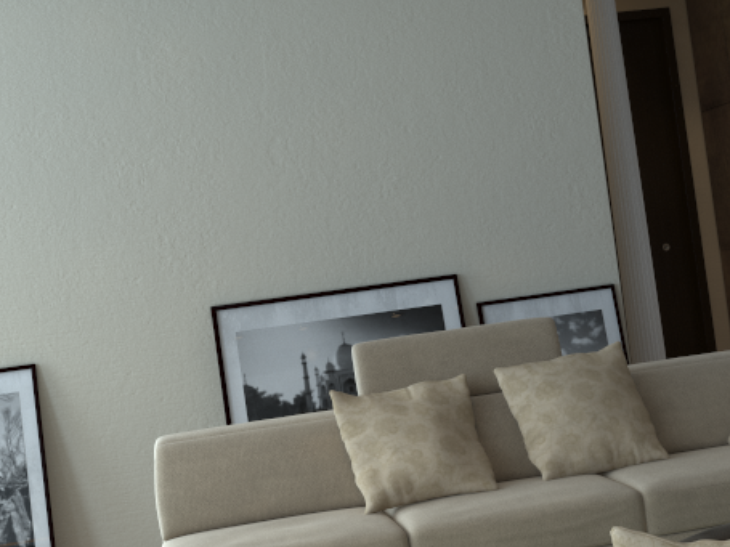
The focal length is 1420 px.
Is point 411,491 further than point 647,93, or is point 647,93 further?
point 647,93

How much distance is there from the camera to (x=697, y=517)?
4.70 m

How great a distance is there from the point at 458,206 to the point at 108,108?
171 cm

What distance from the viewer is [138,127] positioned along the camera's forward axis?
664 cm

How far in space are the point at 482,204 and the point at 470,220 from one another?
10 cm

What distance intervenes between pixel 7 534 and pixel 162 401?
889 mm

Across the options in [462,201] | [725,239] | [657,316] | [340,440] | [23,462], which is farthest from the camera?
[725,239]

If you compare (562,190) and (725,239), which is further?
(725,239)

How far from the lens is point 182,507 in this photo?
16.4ft

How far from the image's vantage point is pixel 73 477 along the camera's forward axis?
6570 mm

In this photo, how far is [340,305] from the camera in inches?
265

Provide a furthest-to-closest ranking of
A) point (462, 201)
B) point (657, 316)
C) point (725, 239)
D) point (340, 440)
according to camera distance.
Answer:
1. point (725, 239)
2. point (657, 316)
3. point (462, 201)
4. point (340, 440)

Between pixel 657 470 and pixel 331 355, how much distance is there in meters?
2.15

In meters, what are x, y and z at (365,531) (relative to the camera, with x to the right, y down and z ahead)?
(0.00, 0.83, 4.59)

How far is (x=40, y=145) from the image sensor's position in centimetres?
658

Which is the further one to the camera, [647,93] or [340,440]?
[647,93]

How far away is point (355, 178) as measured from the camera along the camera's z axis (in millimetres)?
6794

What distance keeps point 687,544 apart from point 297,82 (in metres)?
4.98

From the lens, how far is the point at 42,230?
6568 mm

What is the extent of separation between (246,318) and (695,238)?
4.54 m

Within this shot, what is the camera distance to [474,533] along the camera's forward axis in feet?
15.1

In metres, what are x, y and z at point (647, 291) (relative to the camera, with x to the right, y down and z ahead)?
(1.49, 0.09, 7.43)

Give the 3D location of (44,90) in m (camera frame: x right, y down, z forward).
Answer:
(-1.47, -0.84, 6.58)
